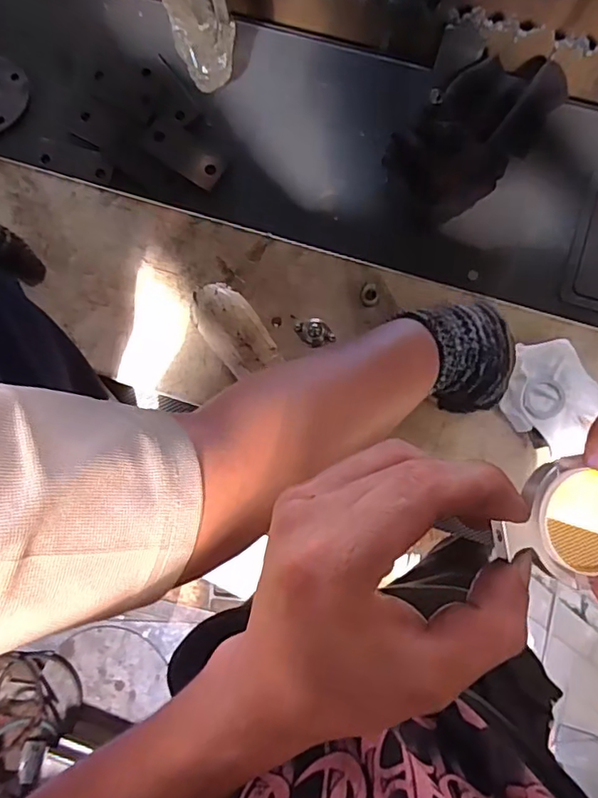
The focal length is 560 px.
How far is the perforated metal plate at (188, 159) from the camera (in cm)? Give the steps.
Edges: (148, 127), (219, 179)
Actual span ≈ 10.3 cm
Span in the image = √((219 - 148)² + (179 - 127)²) = 88 px
Depth = focal length · actual span / span in the image = 560 · 10.3 / 88 = 65.5 cm
